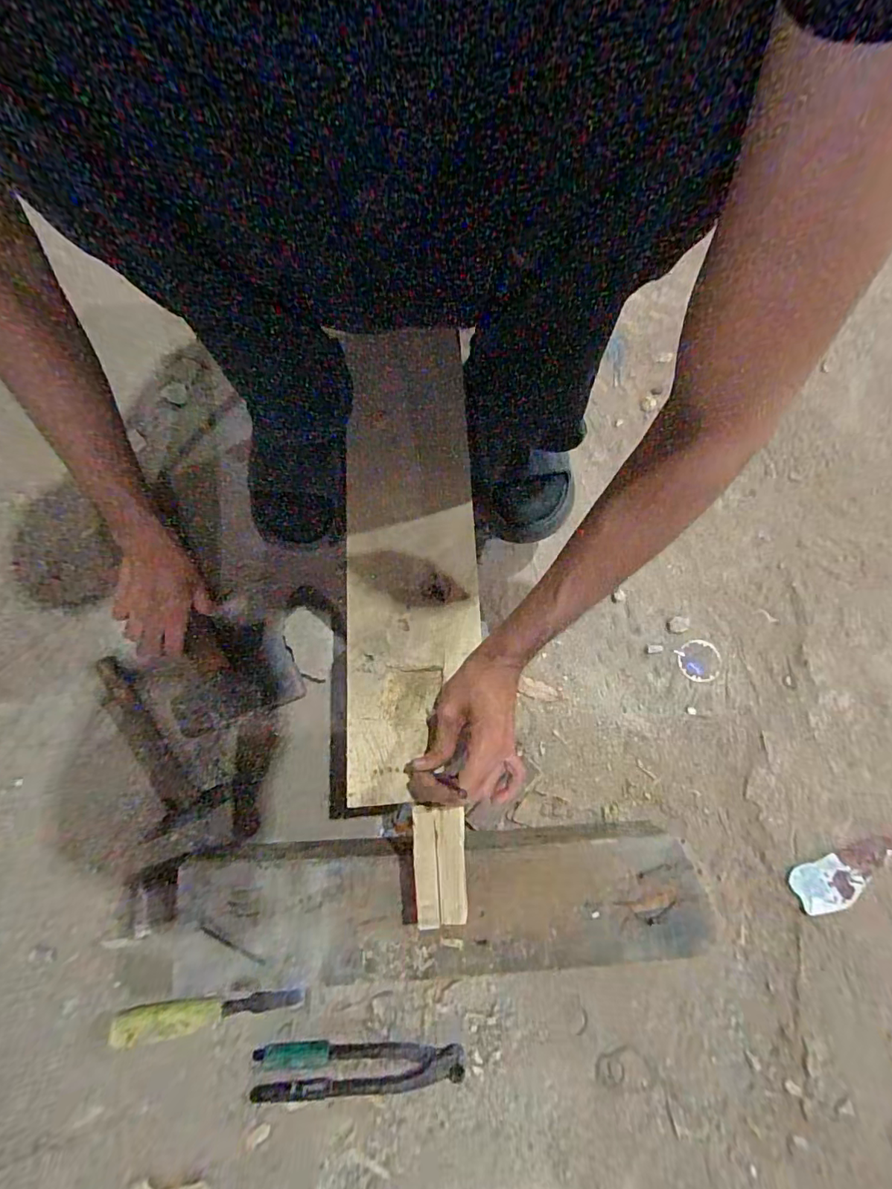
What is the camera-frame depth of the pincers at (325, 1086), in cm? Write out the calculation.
Edges: (254, 1061), (465, 1061)
Real size across the view: about 21.7 cm
Size in the image = 465 - 254 = 211 px
Focal length: about 490 px
Distance from the camera = focal length * real size / size in the image = 490 * 21.7 / 211 = 50.4 cm
